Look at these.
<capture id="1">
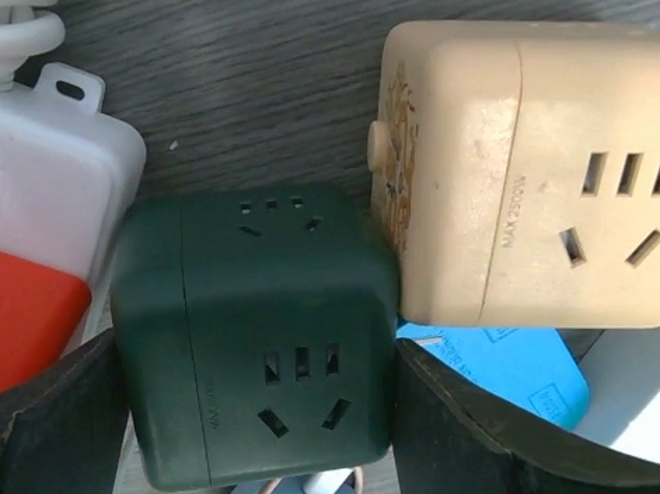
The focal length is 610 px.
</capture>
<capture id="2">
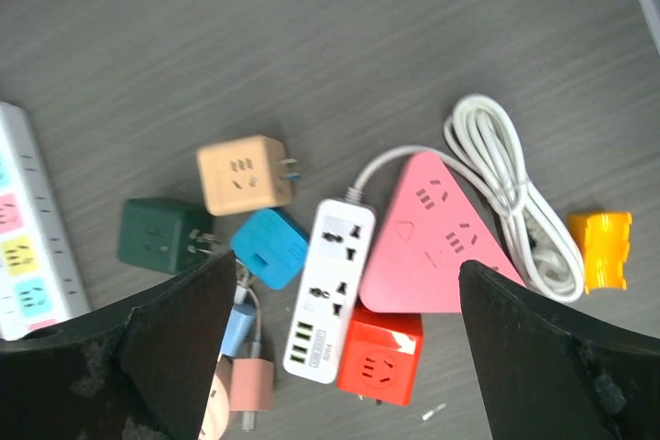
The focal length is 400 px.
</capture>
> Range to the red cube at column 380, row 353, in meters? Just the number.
0.306
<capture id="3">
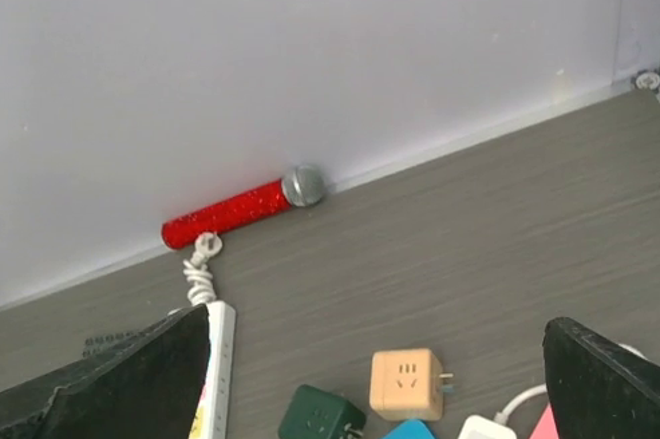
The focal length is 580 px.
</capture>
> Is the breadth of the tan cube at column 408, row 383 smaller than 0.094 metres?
Yes
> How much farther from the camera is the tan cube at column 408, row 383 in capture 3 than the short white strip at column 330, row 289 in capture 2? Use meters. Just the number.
0.192
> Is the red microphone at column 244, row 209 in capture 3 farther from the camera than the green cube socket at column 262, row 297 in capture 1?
Yes
